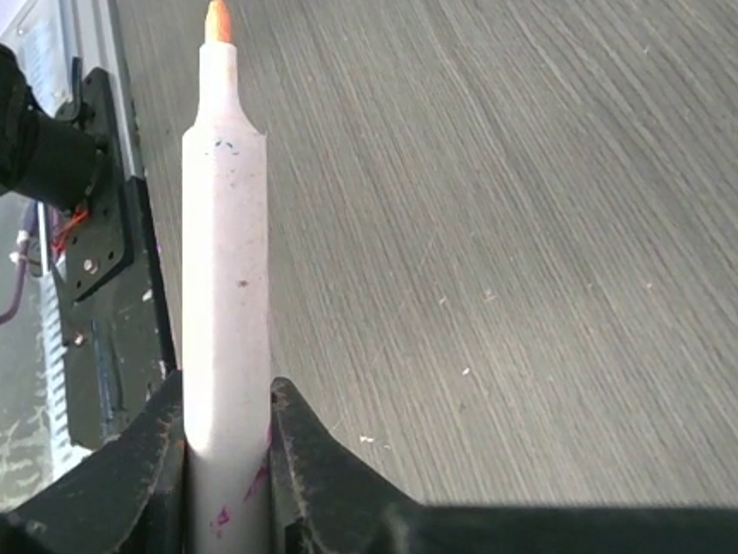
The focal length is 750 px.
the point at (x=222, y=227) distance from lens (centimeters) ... 10.5
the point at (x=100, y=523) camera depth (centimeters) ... 7.2
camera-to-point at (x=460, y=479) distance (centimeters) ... 31.1
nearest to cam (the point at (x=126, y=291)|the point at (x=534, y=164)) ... point at (x=534, y=164)
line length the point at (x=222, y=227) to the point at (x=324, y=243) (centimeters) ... 28.9
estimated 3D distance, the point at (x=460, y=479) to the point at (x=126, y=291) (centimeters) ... 27.8
